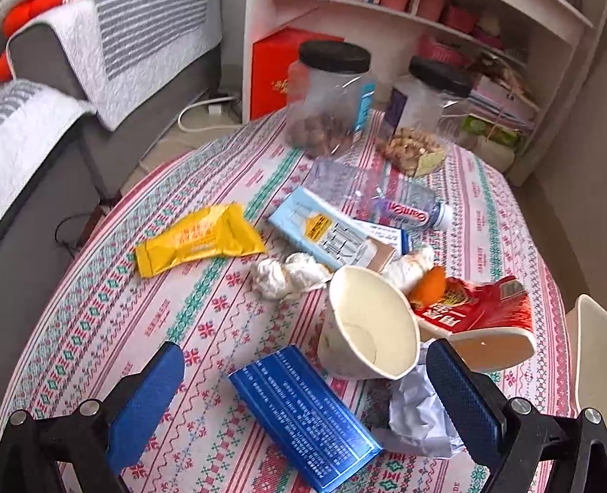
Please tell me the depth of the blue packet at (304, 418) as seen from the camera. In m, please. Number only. 0.177
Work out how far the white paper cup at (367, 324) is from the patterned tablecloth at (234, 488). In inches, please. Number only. 6.5
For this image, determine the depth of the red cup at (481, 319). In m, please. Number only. 0.204
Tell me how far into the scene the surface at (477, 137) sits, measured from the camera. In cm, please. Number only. 80.5
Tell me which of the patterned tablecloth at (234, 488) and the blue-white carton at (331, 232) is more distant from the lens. blue-white carton
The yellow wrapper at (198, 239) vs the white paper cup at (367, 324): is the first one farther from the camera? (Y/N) Y
